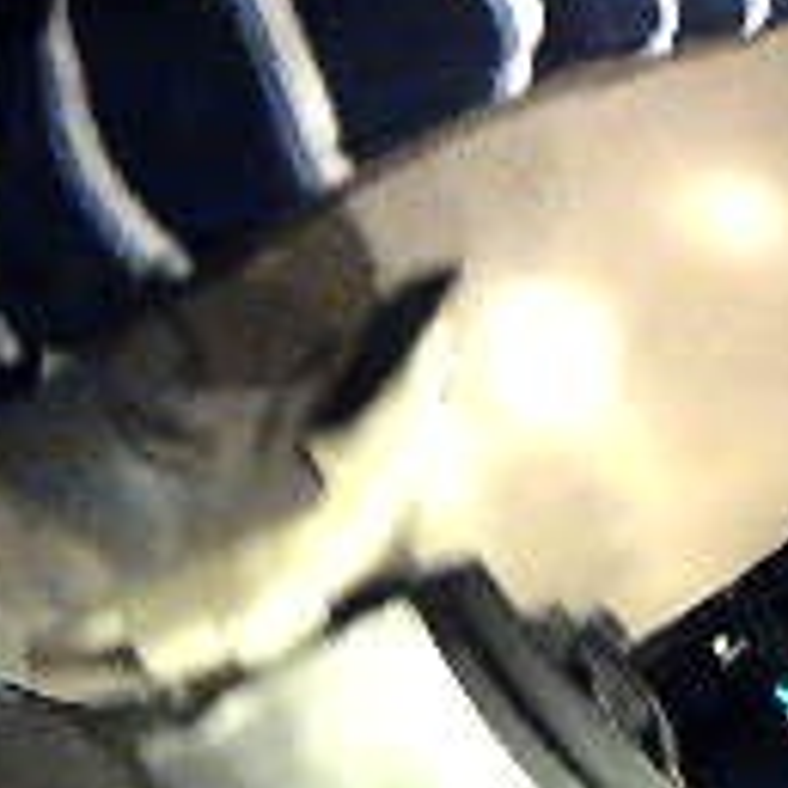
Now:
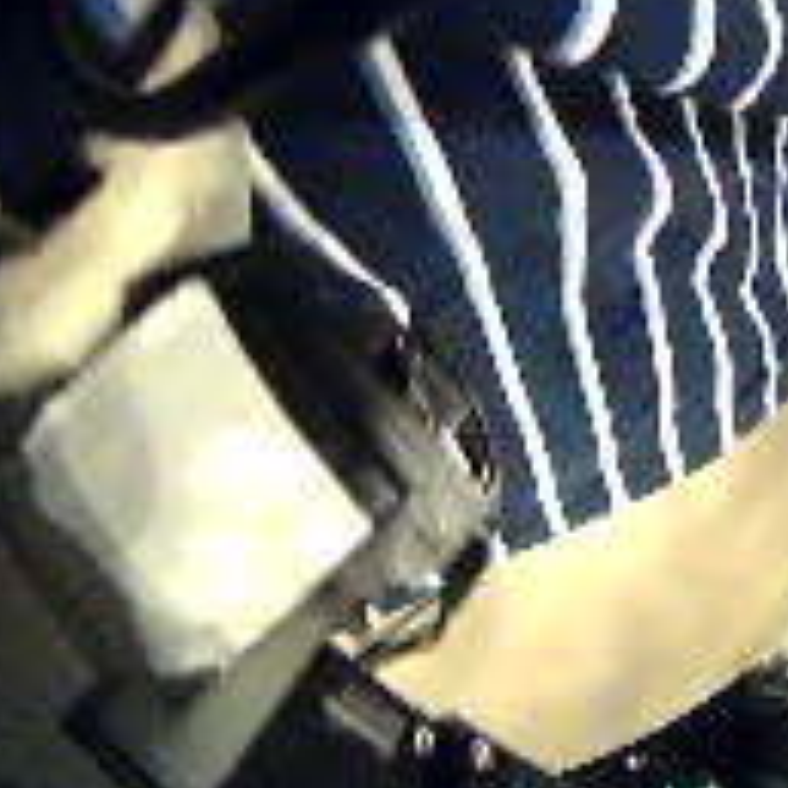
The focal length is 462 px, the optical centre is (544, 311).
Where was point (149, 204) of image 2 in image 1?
moved
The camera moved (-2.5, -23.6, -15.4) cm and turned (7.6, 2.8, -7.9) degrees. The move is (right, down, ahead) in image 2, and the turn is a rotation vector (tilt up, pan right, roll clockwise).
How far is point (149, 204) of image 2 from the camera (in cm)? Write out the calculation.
Same point in image 1: it moved, so can't triangulate
Estimated depth ≈ 11.0 cm
